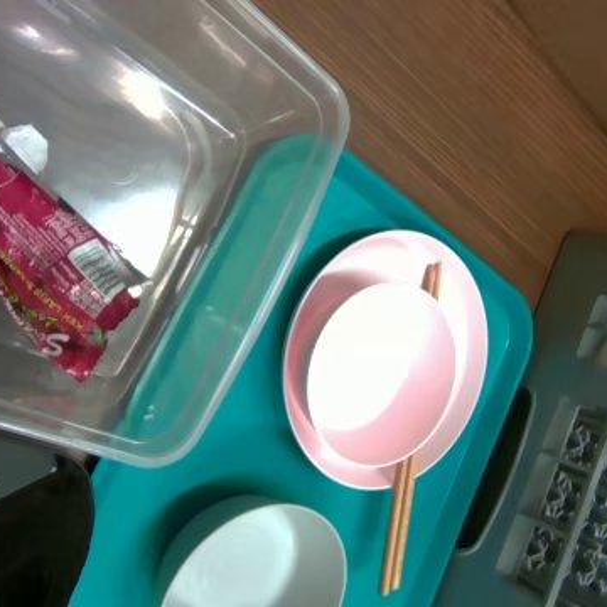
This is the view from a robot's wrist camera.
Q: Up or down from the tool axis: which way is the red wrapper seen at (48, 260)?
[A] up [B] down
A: [B]
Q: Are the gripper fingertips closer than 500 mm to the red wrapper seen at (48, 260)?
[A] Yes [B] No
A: [A]
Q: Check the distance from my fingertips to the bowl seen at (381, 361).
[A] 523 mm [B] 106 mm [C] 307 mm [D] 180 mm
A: [C]
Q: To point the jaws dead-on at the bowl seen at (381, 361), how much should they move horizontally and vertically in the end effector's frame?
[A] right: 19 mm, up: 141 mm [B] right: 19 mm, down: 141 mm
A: [B]
